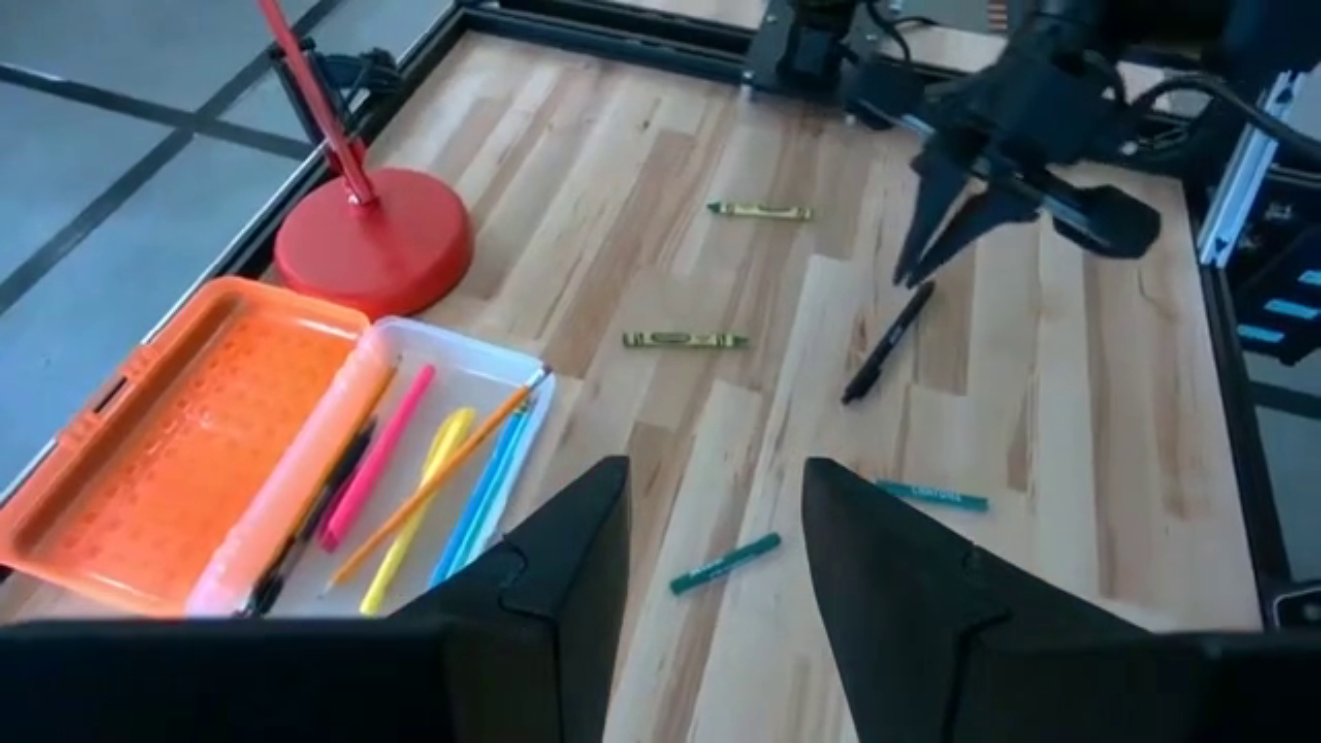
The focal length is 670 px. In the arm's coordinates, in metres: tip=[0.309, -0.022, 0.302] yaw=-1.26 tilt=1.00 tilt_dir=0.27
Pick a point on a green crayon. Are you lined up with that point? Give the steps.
Green crayon: at (634, 339)
Spot straight below the gripper: below the image
Gap right in the image ≈ -0.018 m
Gap up in the image ≈ 0.271 m
Image right, in the arm's axes = (cos(yaw), sin(yaw)) = (cos(-1.26), sin(-1.26)) = (0.306, -0.952)
Image up, in the arm's axes = (-sin(yaw), cos(yaw)) = (0.952, 0.306)
Move = gap right * image right + gap up * image up = -0.018 * (0.306, -0.952) + 0.271 * (0.952, 0.306) = (0.252, 0.100) m
Target = tip + move = (0.309, -0.022) + (0.252, 0.100) = (0.561, 0.078) m
Distance to move = sqrt(0.252^2 + 0.100^2) = 0.271 m
Lined up (within 0.02 m)? 0.271 >= 0.02, so no
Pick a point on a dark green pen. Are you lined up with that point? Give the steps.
Dark green pen: at (698, 576)
Spot straight below the gripper: below the image
Gap right in the image ≈ 0.024 m
Gap up in the image ≈ 0.095 m
Image right, in the arm's axes = (cos(yaw), sin(yaw)) = (cos(-1.26), sin(-1.26)) = (0.306, -0.952)
Image up, in the arm's axes = (-sin(yaw), cos(yaw)) = (0.952, 0.306)
Move = gap right * image right + gap up * image up = 0.024 * (0.306, -0.952) + 0.095 * (0.952, 0.306) = (0.098, 0.006) m
Target = tip + move = (0.309, -0.022) + (0.098, 0.006) = (0.407, -0.016) m
Distance to move = sqrt(0.098^2 + 0.006^2) = 0.098 m
Lined up (within 0.02 m)? 0.098 >= 0.02, so no
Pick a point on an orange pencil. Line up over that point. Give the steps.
Orange pencil: at (510, 403)
Spot straight below the gripper: below the image
Gap right in the image ≈ -0.099 m
Gap up in the image ≈ 0.204 m
Image right, in the arm's axes = (cos(yaw), sin(yaw)) = (cos(-1.26), sin(-1.26)) = (0.306, -0.952)
Image up, in the arm's axes = (-sin(yaw), cos(yaw)) = (0.952, 0.306)
Move = gap right * image right + gap up * image up = -0.099 * (0.306, -0.952) + 0.204 * (0.952, 0.306) = (0.164, 0.157) m
Target = tip + move = (0.309, -0.022) + (0.164, 0.157) = (0.473, 0.135) m
Distance to move = sqrt(0.164^2 + 0.157^2) = 0.227 m
Lined up before the move (within 0.02 m)? 0.227 >= 0.02, so no
